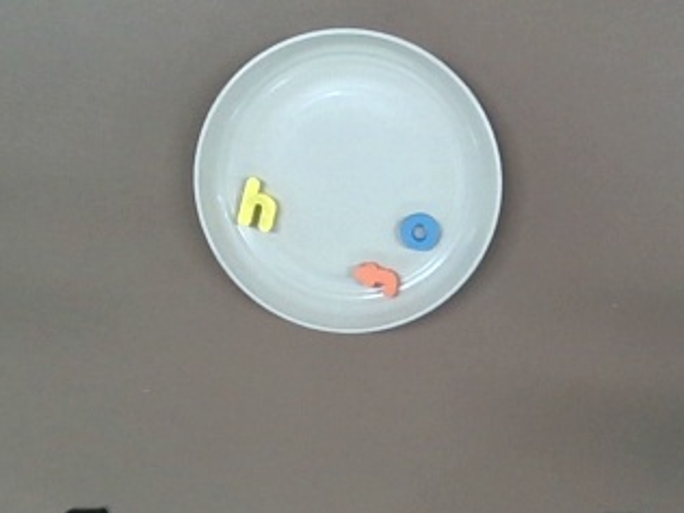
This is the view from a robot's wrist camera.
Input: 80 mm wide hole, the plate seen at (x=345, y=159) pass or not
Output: no
